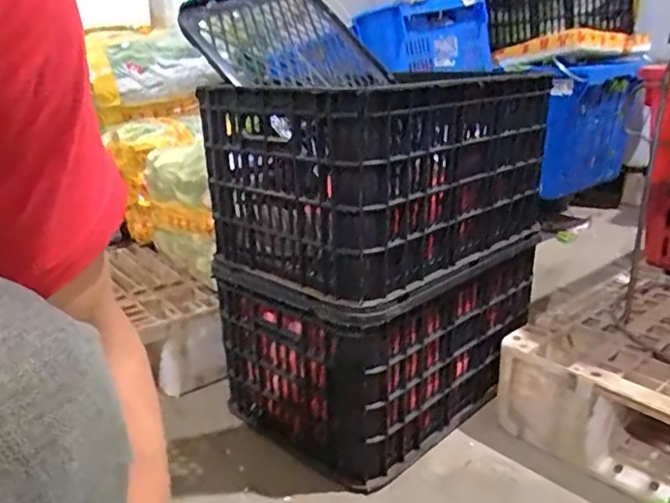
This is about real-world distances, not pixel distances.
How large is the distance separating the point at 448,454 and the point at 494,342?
0.204m

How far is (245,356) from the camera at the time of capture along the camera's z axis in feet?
3.029

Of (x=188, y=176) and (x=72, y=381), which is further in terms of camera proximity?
(x=188, y=176)

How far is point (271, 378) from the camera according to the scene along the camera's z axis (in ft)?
2.912

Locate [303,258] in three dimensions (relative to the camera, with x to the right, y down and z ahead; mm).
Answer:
(-42, 10, 776)

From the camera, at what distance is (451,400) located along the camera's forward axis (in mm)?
915

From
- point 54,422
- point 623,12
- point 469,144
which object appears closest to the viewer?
point 54,422

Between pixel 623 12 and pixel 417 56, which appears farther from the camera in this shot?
pixel 623 12

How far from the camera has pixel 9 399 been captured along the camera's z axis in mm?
184

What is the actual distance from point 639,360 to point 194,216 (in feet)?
2.485

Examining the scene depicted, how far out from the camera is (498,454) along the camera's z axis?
0.862 meters

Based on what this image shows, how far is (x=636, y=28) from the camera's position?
1.682m

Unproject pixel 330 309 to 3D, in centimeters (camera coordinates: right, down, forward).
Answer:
(-0.6, 7.3, 73.7)

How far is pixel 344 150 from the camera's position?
2.196ft

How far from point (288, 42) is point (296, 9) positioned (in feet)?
0.307

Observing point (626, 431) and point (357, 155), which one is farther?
point (626, 431)

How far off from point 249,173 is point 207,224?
0.896ft

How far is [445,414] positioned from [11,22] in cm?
82.0

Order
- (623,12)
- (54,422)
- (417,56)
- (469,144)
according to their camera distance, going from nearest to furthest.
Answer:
1. (54,422)
2. (469,144)
3. (417,56)
4. (623,12)

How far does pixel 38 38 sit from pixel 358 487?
715 millimetres

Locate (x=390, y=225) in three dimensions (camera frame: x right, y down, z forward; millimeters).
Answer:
(66, -31, 706)

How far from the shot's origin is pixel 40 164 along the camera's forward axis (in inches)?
10.41

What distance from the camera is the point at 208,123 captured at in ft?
2.711
